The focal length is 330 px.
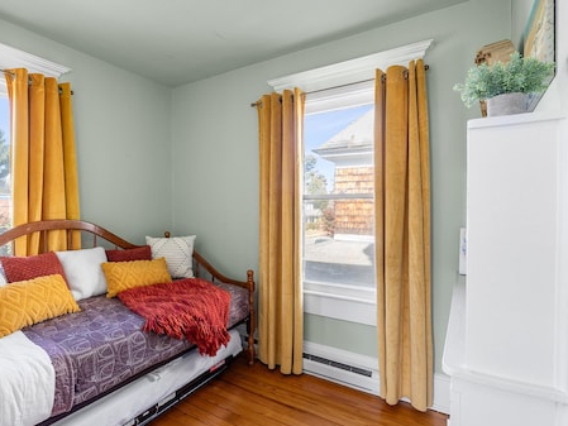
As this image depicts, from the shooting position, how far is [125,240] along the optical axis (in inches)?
114

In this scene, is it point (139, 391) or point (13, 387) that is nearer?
point (13, 387)

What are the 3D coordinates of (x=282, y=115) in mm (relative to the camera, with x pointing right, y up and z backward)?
(-30, 785, -2655)

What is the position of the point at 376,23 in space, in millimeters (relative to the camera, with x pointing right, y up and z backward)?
(621, 1320, -2364)

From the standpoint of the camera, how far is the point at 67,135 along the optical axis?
234 centimetres

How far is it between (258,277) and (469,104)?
2.22 metres

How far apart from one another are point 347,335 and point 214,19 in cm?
247

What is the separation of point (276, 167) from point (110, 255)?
1529mm

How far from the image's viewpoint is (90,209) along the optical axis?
2.61 meters

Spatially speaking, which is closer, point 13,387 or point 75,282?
point 13,387

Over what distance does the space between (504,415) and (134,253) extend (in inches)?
100

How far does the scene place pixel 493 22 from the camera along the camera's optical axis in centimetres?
215

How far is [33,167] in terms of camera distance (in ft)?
7.03

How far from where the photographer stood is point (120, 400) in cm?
169

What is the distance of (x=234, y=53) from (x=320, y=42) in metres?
0.70

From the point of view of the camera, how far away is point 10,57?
2.02 meters

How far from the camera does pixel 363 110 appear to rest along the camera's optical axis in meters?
2.57

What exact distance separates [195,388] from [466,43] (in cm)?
290

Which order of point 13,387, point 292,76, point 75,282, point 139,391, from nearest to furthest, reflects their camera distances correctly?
point 13,387 → point 139,391 → point 75,282 → point 292,76

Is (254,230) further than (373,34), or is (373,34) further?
(254,230)

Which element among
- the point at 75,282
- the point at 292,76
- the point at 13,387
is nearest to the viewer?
the point at 13,387

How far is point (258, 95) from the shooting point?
2.89 meters

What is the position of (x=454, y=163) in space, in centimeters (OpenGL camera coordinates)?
(107, 32, -224)
